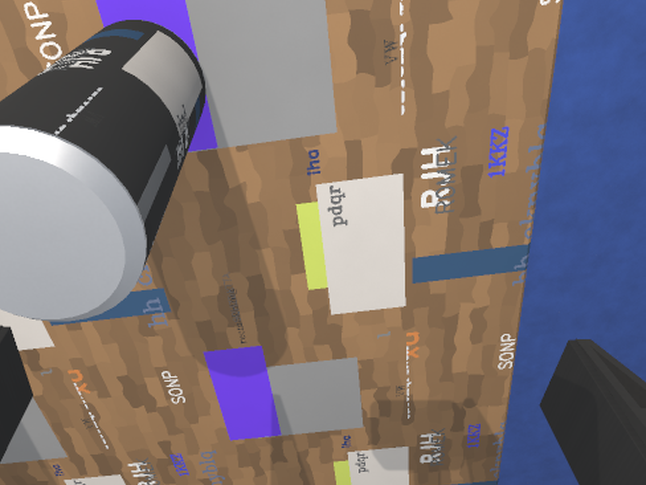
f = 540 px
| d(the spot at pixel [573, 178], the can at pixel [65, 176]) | 108 centimeters. |
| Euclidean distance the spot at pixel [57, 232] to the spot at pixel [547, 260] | 115 centimeters. |
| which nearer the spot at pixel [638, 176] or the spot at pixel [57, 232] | The spot at pixel [57, 232]. |
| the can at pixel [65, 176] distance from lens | 11 centimeters. |
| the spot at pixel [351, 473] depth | 39 centimeters. |
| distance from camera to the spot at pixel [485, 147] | 26 centimeters. |
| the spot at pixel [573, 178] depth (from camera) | 105 centimeters. |
